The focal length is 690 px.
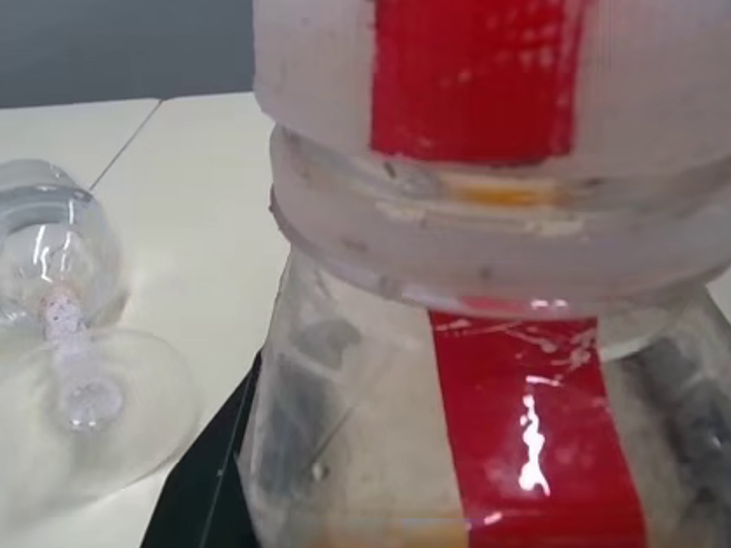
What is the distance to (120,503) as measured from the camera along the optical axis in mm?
249

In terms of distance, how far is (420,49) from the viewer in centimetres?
5.9

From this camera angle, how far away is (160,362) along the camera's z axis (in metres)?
0.305

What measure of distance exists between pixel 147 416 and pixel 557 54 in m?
0.257

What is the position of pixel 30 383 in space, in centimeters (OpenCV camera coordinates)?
(-14.5, 4.8, 30.5)

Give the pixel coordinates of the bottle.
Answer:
(524, 461)

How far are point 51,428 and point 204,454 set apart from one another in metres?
0.241

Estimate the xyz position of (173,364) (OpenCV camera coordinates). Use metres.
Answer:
(-0.083, 0.039, 0.303)

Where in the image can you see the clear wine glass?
[46,294]

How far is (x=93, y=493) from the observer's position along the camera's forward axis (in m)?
0.254

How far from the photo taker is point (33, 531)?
0.803ft

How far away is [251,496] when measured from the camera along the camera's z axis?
0.067 metres

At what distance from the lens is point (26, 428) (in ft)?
0.928

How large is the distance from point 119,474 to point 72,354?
0.265 ft

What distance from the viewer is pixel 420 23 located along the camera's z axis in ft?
0.192

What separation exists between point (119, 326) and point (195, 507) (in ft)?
0.939
